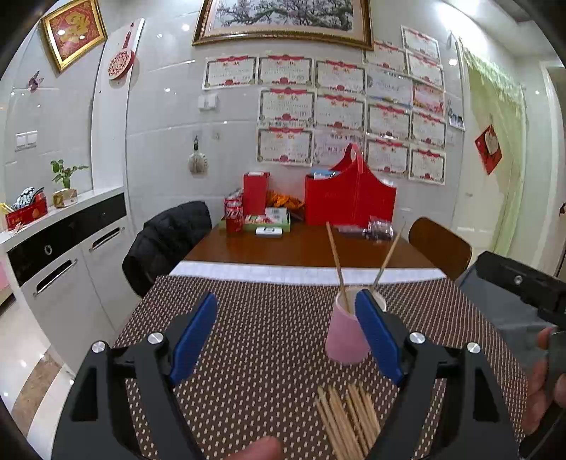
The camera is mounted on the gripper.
Along the camera's viewing axis, the surface at column 342, row 405 is 9.2in out.
Comparing the surface at column 284, row 85 and the surface at column 243, row 283, the more distant object is the surface at column 284, row 85.
Of the surface at column 264, row 166 and the surface at column 386, row 280, the lower depth value goes to the surface at column 386, row 280.
The surface at column 243, row 283 lies at a distance from the surface at column 386, row 280 of about 14.9in.
The camera is separated from the surface at column 324, row 293 by 19.5in.
